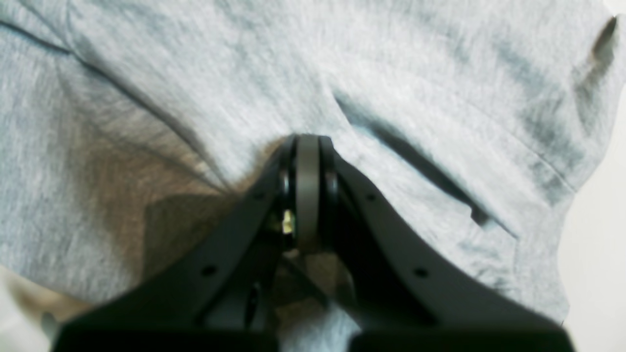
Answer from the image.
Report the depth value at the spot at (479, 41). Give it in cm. 11.9
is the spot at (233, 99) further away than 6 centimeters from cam Yes.
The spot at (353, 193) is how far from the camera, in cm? 8.2
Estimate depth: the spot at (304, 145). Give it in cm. 9.6
